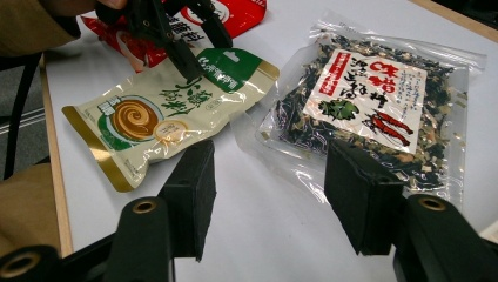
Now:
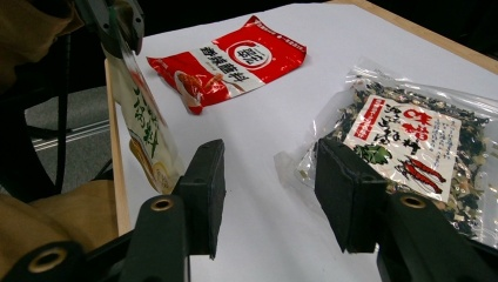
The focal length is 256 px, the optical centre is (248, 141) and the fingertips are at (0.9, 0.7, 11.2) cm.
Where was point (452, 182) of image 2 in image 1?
[419, 133]
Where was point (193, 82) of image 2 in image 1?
[138, 43]
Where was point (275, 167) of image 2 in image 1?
[232, 129]
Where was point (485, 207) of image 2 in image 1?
[451, 156]
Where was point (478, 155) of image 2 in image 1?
[444, 105]
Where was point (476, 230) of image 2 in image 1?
[442, 180]
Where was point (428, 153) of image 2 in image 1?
[395, 105]
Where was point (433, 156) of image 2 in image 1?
[401, 108]
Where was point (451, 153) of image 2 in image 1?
[418, 104]
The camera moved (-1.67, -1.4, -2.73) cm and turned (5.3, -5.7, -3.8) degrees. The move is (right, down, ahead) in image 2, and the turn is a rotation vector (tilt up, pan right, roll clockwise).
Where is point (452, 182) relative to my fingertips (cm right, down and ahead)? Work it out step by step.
Match in image 1: (419, 133)
Lens distortion: small
Corrected for the turn = (419, 133) rotated by (-5.3, 5.7, 3.8) degrees = (459, 170)
Parallax in y = 170 − 182 = -12 px
Pixels from centre = 170 − 141 = 29 px
Depth = (focal length × move down − pixels from centre × move ahead) ÷ parallax = (256 × (-1.4) − 29 × (-2.73)) ÷ (-12) = (-358.4 − (-79.17)) ÷ (-12) = -279.23 ÷ (-12) = 23.3 cm
Right of the camera ≈ 18.8 cm
Down from the camera ≈ 3.8 cm
From the fingertips = (right, down, depth) − fingertips = (18.8, 3.8, 23.3) − (0.9, 0.7, 11.2) = (17.9, 3.1, 12.1) cm
Between the fingers? no
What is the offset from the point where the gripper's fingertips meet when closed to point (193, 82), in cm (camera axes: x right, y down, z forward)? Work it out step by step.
Match in image 1: (138, 43)
Lens distortion: small
Corrected for the turn = (138, 43) rotated by (-5.3, 5.7, 3.8) degrees = (175, 66)
Parallax in x = 175 − 193 = -18 px
Pixels from centre = 175 − 248 = -73 px
Depth = (focal length × move right − pixels from centre × move ahead) ÷ parallax = (256 × (-1.67) − (-73) × (-2.73)) ÷ (-18) = (-427.52 − 199.29) ÷ (-18) = -626.81 ÷ (-18) = 34.8 cm
Right of the camera ≈ -7.6 cm
Down from the camera ≈ -7.9 cm
From the fingertips = (right, down, depth) − fingertips = (-7.6, -7.9, 34.8) − (0.9, 0.7, 11.2) = (-8.5, -8.6, 23.6) cm
Between the fingers? no
